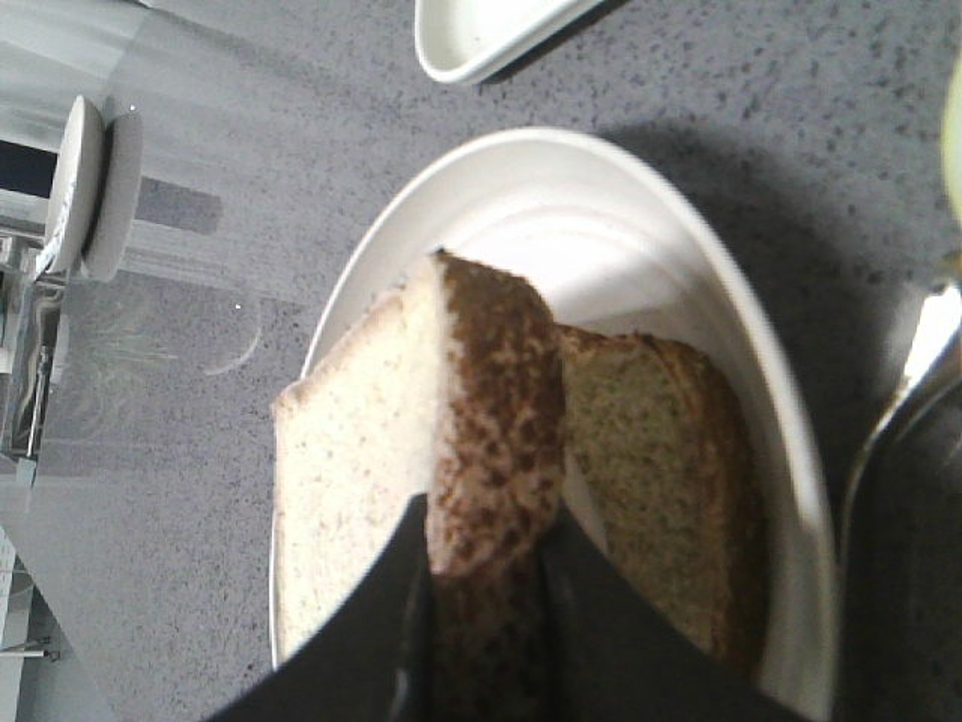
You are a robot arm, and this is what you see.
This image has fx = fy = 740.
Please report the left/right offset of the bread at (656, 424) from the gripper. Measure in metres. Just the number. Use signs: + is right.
+0.028
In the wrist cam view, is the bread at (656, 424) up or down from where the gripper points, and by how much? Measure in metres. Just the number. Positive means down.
-0.012
